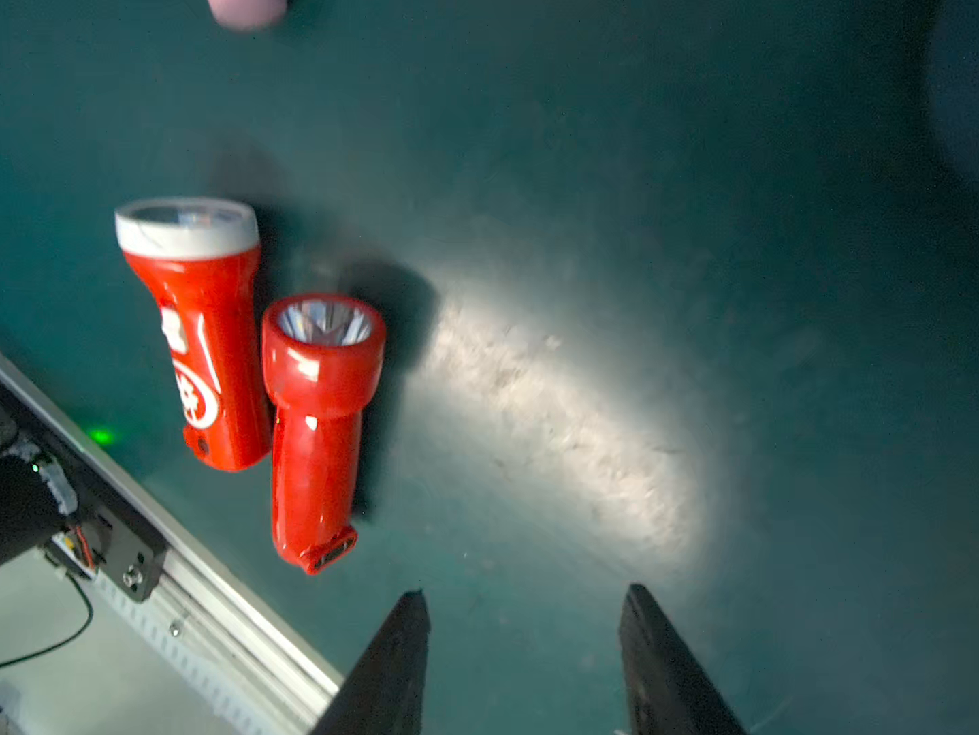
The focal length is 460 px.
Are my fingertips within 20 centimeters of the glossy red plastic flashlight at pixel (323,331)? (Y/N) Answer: Y.
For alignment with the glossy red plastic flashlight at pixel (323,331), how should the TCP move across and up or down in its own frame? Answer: 7.8 centimeters left and 2.1 centimeters up.
